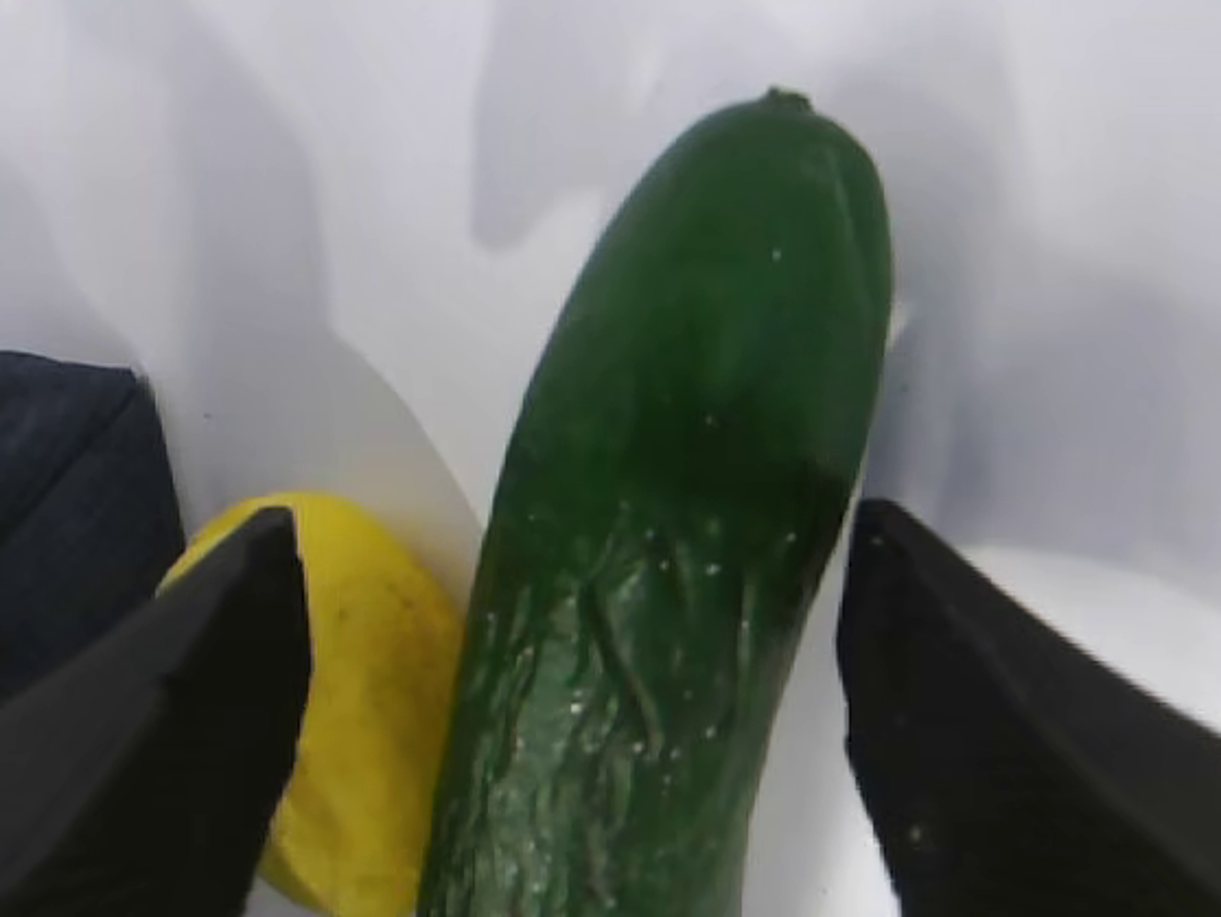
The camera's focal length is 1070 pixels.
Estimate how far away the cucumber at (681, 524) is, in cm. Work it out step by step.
Actual size: about 3.7 cm
Edge pixels: (500, 475), (827, 565)
Size in the image = sqrt((827 - 500)^2 + (565 - 475)^2) = 339 px
Distance = focal length * actual size / size in the image = 1070 * 3.7 / 339 = 11.7 cm
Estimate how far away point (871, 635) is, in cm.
10.9
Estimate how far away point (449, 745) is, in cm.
13.0
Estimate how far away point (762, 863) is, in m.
0.150
